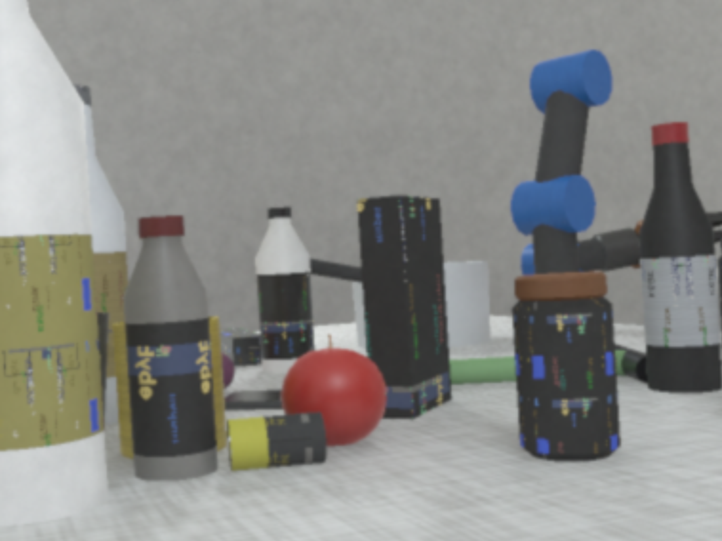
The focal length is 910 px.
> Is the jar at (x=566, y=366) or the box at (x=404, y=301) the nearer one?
the jar
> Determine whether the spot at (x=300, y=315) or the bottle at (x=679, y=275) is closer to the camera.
the bottle at (x=679, y=275)
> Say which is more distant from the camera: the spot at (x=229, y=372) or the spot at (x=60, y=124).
the spot at (x=229, y=372)
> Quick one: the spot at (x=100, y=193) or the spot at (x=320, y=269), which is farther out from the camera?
the spot at (x=320, y=269)
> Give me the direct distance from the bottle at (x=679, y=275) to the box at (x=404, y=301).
24.3 cm
